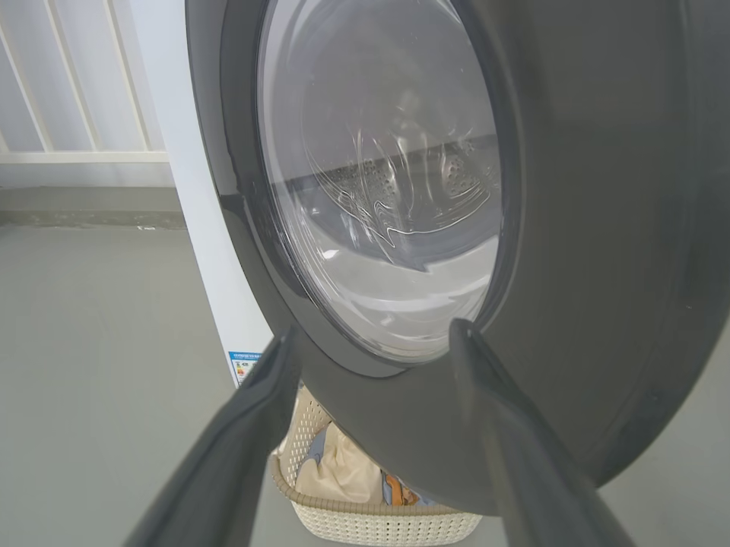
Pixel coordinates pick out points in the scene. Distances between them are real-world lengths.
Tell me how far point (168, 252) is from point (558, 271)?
1.261 meters

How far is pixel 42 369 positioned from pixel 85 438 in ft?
0.800

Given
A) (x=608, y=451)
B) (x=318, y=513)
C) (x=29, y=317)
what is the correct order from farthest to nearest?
(x=29, y=317)
(x=318, y=513)
(x=608, y=451)

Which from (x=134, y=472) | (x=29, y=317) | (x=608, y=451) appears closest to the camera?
(x=608, y=451)

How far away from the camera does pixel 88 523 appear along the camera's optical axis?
0.521 m

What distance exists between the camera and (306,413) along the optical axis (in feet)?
1.834

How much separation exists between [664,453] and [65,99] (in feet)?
5.515

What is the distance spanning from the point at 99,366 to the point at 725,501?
110.1 cm

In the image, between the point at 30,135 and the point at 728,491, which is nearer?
the point at 728,491

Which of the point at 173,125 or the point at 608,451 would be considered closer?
the point at 608,451

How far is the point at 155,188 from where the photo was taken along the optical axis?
1.343 m

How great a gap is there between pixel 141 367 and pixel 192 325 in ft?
0.460

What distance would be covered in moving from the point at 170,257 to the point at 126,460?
693 mm

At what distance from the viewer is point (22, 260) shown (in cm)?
113.6

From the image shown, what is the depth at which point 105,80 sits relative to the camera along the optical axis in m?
1.086

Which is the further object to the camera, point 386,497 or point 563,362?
point 386,497

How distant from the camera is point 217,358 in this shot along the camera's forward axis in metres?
0.787

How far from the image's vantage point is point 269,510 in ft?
1.740

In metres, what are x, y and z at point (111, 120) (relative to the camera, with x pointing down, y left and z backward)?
(-0.466, 0.770, -1.151)

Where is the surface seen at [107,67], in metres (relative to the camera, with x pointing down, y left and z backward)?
(-0.587, 0.731, -1.065)

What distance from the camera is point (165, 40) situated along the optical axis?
0.389m

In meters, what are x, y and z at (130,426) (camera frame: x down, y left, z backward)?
(0.259, 0.396, -0.654)

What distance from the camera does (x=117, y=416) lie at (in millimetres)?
671
